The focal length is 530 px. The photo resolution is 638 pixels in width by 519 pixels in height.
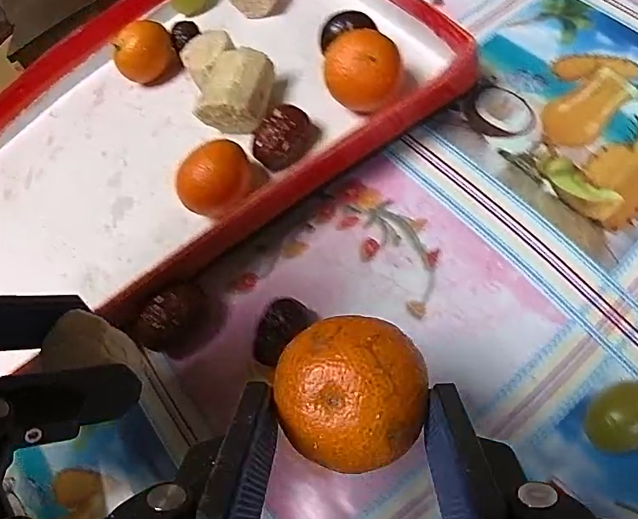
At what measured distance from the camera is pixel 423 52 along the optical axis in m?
0.245

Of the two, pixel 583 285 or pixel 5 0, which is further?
pixel 5 0

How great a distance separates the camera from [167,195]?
24.6 cm

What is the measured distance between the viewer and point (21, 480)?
0.203 metres

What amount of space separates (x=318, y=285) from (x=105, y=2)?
1056 millimetres

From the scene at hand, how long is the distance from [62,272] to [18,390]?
0.143 metres

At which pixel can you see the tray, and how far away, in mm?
(36, 205), 273 mm

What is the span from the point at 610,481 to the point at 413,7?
22.3 centimetres

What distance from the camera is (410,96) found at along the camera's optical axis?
0.200 m

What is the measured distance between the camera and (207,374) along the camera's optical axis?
20.4 cm

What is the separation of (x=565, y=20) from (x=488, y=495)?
25.4 centimetres

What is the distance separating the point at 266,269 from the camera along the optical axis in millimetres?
218

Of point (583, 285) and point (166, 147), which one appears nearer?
point (583, 285)

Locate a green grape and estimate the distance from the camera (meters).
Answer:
(622, 416), 0.139 meters

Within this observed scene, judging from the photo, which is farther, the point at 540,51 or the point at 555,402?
the point at 540,51

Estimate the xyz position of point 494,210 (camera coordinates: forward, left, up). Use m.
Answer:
(0.202, -0.070, 0.020)

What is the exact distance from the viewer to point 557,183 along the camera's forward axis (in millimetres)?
200

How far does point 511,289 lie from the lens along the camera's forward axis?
0.187 m

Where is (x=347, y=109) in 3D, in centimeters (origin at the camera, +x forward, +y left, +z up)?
(24.0, -1.3, 7.0)
